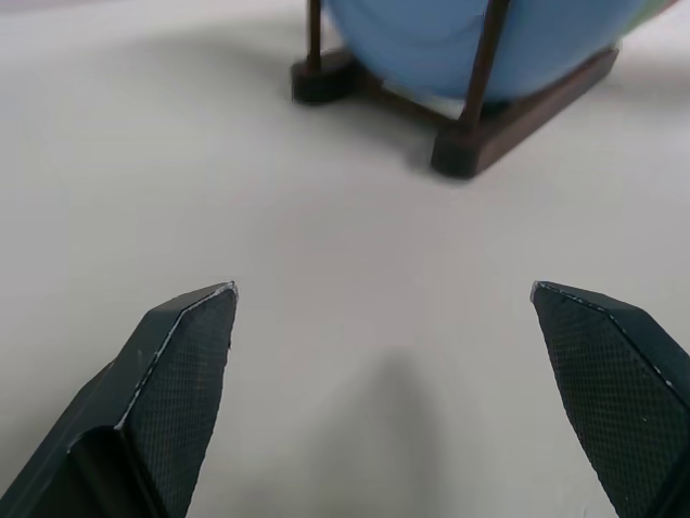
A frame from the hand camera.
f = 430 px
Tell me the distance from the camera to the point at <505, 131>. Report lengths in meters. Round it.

around 0.20 m

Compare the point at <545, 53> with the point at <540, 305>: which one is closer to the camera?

the point at <540, 305>

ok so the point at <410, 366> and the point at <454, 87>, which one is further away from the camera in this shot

the point at <454, 87>

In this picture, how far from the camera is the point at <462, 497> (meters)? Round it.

around 0.10 m

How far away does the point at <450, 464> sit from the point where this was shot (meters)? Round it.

around 0.11 m

